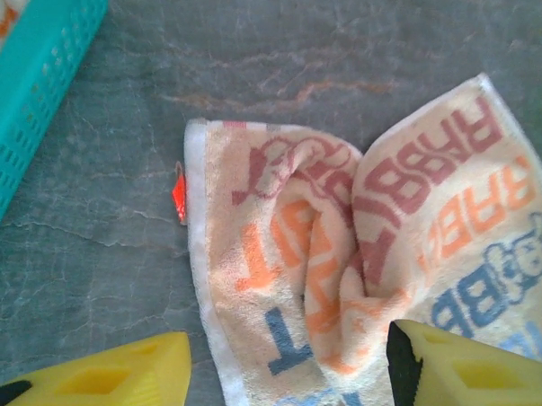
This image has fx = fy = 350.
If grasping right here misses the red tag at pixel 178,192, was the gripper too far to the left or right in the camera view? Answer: right
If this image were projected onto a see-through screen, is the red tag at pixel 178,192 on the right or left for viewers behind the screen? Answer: right
